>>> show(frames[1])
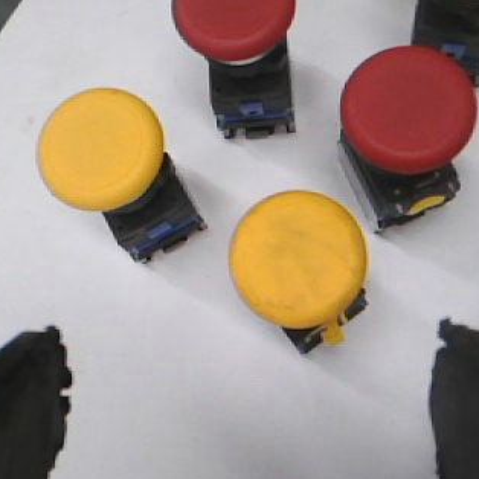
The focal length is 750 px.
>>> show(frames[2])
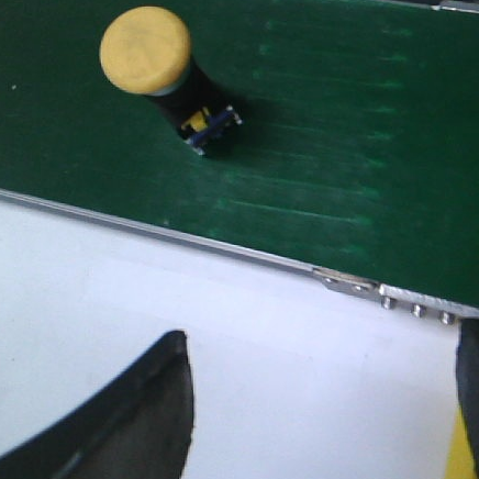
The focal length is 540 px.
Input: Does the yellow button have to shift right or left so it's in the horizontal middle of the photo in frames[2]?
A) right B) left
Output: A
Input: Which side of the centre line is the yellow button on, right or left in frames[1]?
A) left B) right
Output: A
